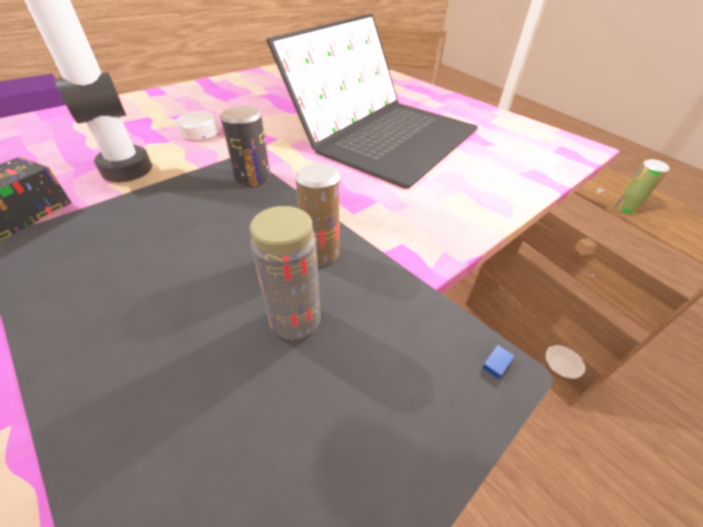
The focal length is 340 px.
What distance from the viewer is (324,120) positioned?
73.0 centimetres

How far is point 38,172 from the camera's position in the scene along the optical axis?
0.52 metres

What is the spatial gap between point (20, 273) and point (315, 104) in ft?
1.84

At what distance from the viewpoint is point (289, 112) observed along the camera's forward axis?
34.39 inches

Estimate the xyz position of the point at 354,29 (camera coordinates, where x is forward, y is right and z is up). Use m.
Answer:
(0.782, 0.006, 0.533)

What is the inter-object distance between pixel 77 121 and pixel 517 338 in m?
1.57

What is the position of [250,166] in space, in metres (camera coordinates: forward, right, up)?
(0.593, -0.173, 0.167)

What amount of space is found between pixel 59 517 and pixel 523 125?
3.392ft

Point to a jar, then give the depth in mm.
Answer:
(287,270), 314 mm

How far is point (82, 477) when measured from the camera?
11.71 inches

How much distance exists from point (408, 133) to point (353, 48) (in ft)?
0.76

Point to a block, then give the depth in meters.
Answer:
[498,361], 0.376 meters

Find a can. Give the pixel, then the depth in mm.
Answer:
(246, 145), 566 mm

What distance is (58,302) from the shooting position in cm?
42.9

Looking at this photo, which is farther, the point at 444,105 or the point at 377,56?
the point at 444,105

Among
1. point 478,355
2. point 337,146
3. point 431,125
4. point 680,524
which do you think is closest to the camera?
point 478,355

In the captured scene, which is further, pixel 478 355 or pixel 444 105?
pixel 444 105

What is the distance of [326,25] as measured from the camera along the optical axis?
725mm

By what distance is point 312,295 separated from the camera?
36.0 cm

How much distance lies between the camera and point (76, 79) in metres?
0.52
